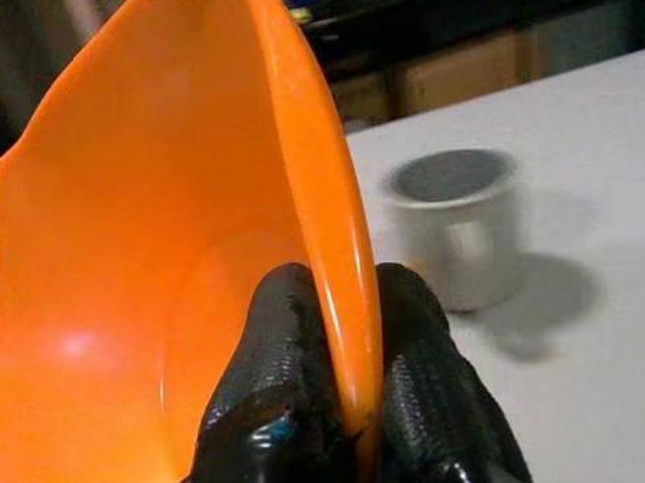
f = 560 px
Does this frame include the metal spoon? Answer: no
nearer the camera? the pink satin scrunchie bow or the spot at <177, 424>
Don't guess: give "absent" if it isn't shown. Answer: absent
